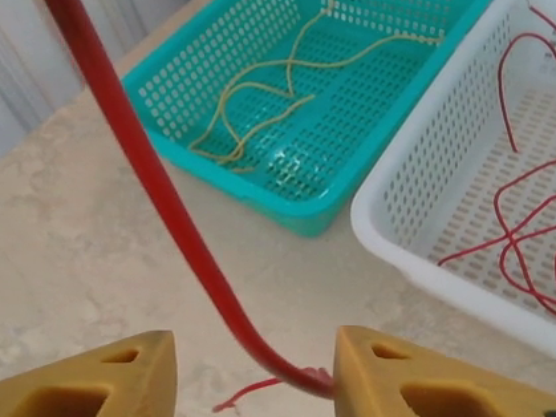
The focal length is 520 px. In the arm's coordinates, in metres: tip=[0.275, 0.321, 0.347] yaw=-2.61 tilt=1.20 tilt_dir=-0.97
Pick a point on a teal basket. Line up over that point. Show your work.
Teal basket: at (228, 179)
Where the gripper would land: (255, 351)
Error right in the image ~ -0.064 m
Error up in the image ~ 0.229 m
Image right, in the arm's axes = (cos(yaw), sin(yaw)) = (cos(-2.61), sin(-2.61)) = (-0.862, -0.507)
Image up, in the arm's axes = (-sin(yaw), cos(yaw)) = (0.507, -0.862)
Move = error right * image right + error up * image up = -0.064 * (-0.862, -0.507) + 0.229 * (0.507, -0.862) = (0.171, -0.165) m
New position = tip + move = (0.275, 0.321) + (0.171, -0.165) = (0.446, 0.156) m
Length of the move = sqrt(0.171**2 + (-0.165)**2) = 0.238 m
Lined up before moving (within 0.02 m)? 0.238 >= 0.02, so no
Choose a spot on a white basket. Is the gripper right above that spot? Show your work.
White basket: at (414, 233)
Where the gripper would land: (255, 351)
Error right in the image ~ 0.081 m
Error up in the image ~ 0.217 m
Image right, in the arm's axes = (cos(yaw), sin(yaw)) = (cos(-2.61), sin(-2.61)) = (-0.862, -0.507)
Image up, in the arm's axes = (-sin(yaw), cos(yaw)) = (0.507, -0.862)
Move = error right * image right + error up * image up = 0.081 * (-0.862, -0.507) + 0.217 * (0.507, -0.862) = (0.040, -0.228) m
New position = tip + move = (0.275, 0.321) + (0.040, -0.228) = (0.315, 0.093) m
Length of the move = sqrt(0.040**2 + (-0.228)**2) = 0.231 m
Lined up (within 0.02 m)? 0.231 >= 0.02, so no
